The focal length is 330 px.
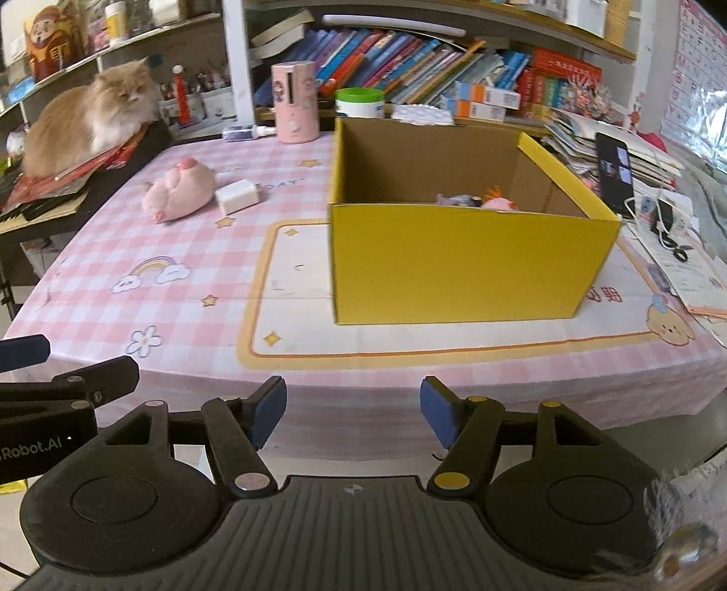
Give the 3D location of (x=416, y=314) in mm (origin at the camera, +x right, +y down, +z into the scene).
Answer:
(56, 10, 282)

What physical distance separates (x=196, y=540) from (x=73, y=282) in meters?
0.460

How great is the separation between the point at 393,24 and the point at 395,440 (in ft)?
2.457

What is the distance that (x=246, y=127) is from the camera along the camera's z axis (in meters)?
0.626

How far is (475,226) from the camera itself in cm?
21.5

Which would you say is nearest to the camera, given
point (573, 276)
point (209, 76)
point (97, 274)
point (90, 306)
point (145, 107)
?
point (573, 276)

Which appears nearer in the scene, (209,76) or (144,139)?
(144,139)

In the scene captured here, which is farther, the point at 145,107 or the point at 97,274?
the point at 145,107

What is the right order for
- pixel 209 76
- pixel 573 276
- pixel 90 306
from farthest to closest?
pixel 209 76, pixel 90 306, pixel 573 276

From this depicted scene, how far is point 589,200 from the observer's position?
24.5cm

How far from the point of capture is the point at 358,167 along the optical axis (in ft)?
1.297

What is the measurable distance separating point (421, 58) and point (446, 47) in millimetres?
67

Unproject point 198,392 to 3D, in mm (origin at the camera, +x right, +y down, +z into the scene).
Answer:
(-129, 76, 263)

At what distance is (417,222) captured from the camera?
0.215 meters

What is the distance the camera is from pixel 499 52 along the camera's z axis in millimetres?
595

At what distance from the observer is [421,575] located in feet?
0.113

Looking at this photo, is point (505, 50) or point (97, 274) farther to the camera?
point (505, 50)

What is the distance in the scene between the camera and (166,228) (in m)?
0.408

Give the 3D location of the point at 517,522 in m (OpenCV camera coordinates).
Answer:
(0.028, 0.036, 0.043)

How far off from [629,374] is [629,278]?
0.544 ft

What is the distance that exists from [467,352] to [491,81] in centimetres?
69.9

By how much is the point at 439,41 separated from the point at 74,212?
2.715 ft

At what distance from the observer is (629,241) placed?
399 millimetres
